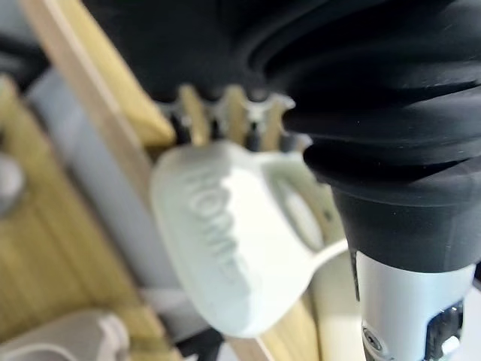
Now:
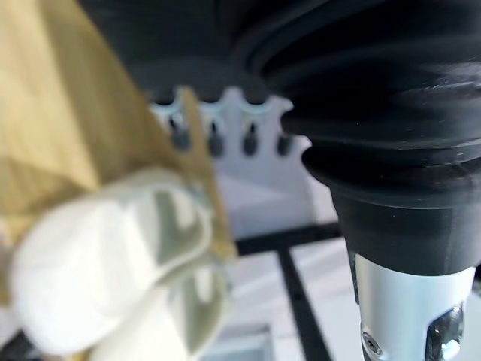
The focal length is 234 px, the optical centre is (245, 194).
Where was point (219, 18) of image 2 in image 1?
on the gripper
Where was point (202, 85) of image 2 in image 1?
on the gripper
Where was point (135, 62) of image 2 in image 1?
on the gripper
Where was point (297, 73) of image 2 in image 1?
on the gripper
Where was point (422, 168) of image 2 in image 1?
on the gripper
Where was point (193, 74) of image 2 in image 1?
on the gripper
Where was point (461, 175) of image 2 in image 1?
on the gripper
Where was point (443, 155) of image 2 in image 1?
on the gripper
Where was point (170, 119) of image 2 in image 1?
on the gripper
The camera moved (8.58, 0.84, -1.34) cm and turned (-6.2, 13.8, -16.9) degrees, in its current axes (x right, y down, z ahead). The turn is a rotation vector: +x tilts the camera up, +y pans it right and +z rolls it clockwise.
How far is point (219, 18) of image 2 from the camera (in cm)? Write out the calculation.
Match in image 1: it moves with the camera, so can't triangulate
Depth by eye ~ 6.4 cm
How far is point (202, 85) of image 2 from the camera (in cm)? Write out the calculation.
Match in image 1: it moves with the camera, so can't triangulate
Depth by eye ~ 9.2 cm
